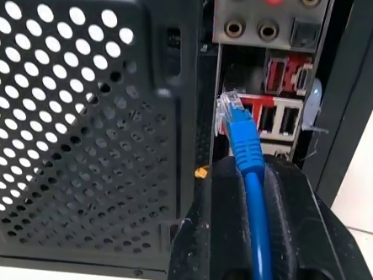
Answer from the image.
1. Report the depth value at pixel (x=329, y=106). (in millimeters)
~122 mm.
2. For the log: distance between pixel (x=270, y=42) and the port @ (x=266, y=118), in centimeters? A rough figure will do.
~3 cm.
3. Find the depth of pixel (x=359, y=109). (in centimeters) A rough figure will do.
~12 cm.
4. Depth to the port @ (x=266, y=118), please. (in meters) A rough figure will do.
~0.13 m.
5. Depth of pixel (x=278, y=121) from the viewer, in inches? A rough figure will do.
~5 in.
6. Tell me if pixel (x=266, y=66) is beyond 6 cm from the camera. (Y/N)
Y.
